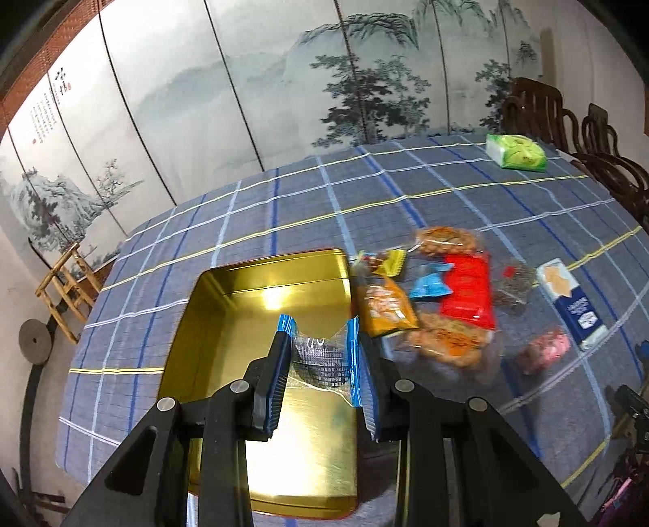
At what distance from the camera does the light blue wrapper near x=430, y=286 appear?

22.7 centimeters

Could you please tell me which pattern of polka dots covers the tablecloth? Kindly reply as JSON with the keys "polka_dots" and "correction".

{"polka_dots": false, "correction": "The tablecloth has a checked pattern of crossing lines, not polka dots."}

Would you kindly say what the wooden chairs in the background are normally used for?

Sitting on

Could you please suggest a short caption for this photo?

A gripper holds a small wrapped item above a table of assorted packets.

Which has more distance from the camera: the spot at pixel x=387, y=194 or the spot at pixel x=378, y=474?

the spot at pixel x=387, y=194

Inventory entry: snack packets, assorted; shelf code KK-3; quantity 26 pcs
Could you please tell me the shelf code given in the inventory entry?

KK-3

